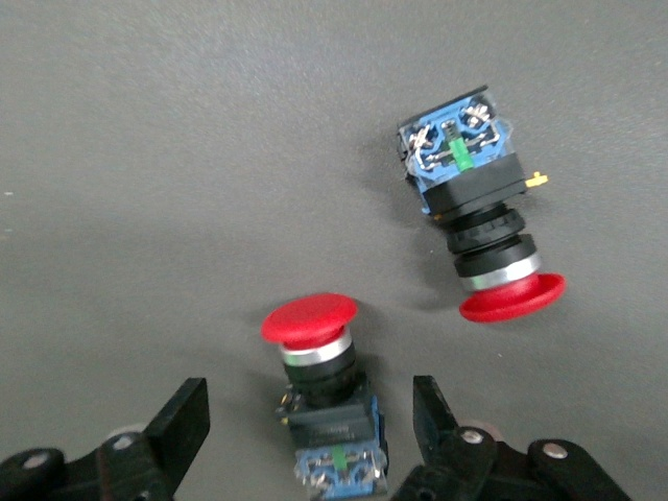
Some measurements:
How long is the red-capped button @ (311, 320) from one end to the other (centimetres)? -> 3.8 centimetres, roughly.
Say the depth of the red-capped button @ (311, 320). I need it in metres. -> That's 0.155 metres.
